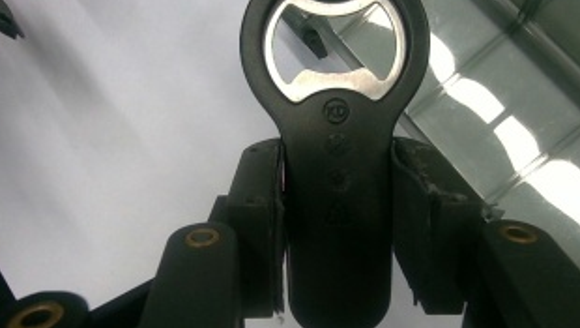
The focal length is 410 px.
Prompt: What's the range from the camera to the bottle opener at (335, 145)? Roughly is fine. Tell me briefly.
Response: Along the camera's viewing axis, the bottle opener at (335, 145) is 87 millimetres out.

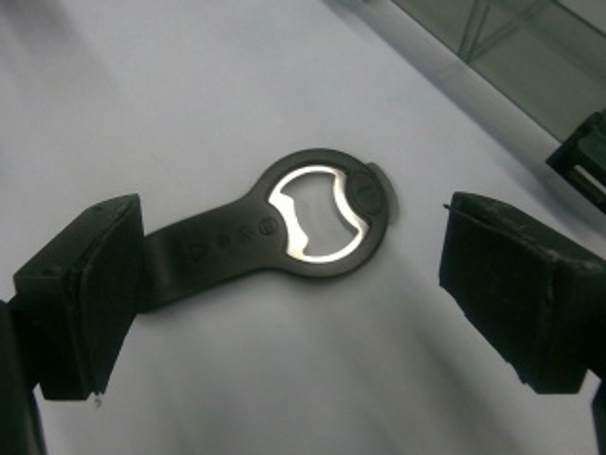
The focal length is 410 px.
Prompt: What's the range from the camera to the opener at (281, 228)? Roughly is fine. Tell me briefly.
Response: Along the camera's viewing axis, the opener at (281, 228) is 137 millimetres out.

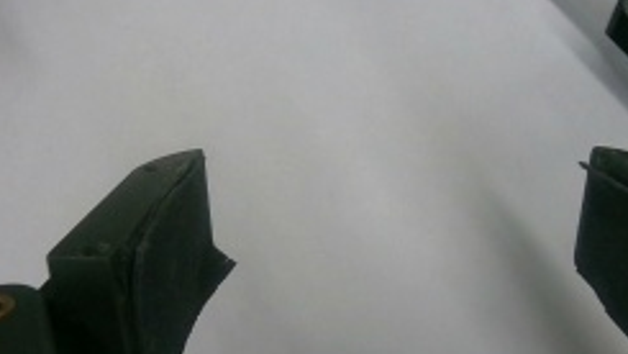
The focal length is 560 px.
Prompt: What's the range from the camera to pixel (411, 109)? Roughly is fine. Tell me briefly.
Response: Along the camera's viewing axis, pixel (411, 109) is 159 millimetres out.

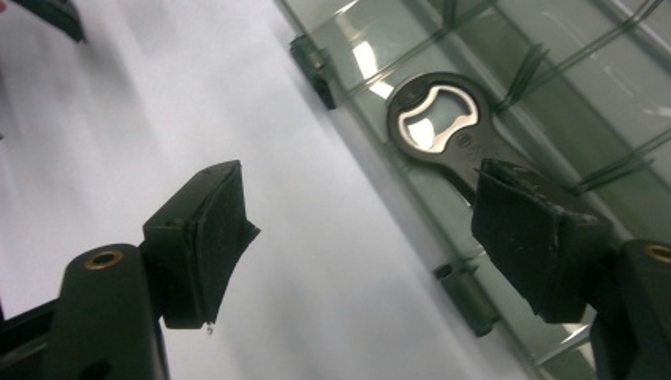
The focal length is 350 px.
Prompt: What's the range from the camera to the box at (554, 95)? Roughly is fine. Tell me briefly.
Response: Along the camera's viewing axis, the box at (554, 95) is 156 millimetres out.

